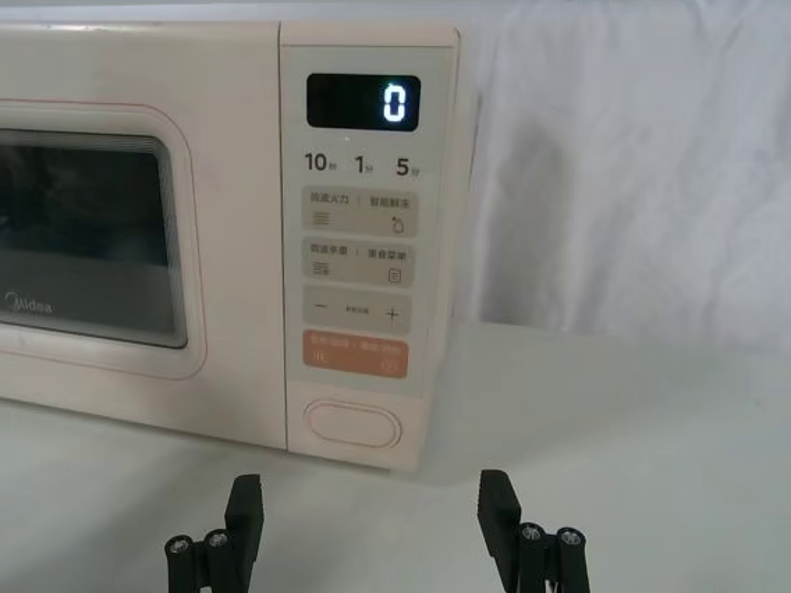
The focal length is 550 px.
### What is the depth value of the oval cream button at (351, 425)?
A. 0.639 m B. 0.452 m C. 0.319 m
C

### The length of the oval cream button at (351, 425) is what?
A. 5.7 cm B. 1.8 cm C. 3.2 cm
A

